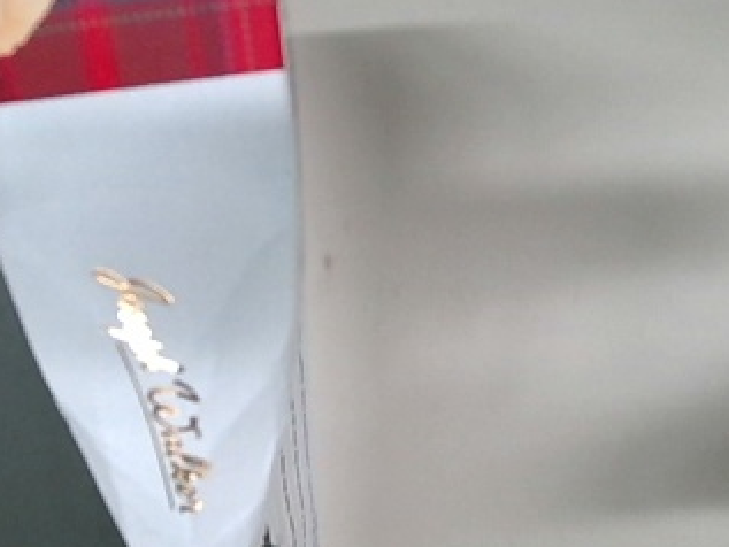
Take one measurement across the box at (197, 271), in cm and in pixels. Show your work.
Actual span ≈ 3.9 cm
Opposite edges: (17, 314), (297, 248)
Span in pixels = sqrt((297 - 17)^2 + (314 - 248)^2) = 288 px
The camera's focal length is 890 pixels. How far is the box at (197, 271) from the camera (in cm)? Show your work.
Distance = focal length * actual span / span in pixels = 890 * 3.9 / 288 = 12.1 cm
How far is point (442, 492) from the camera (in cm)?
29.4
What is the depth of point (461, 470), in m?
0.293
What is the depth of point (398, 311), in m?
0.283
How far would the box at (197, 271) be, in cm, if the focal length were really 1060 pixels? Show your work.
Distance = focal length * actual span / span in pixels = 1060 * 3.9 / 288 = 14.4 cm
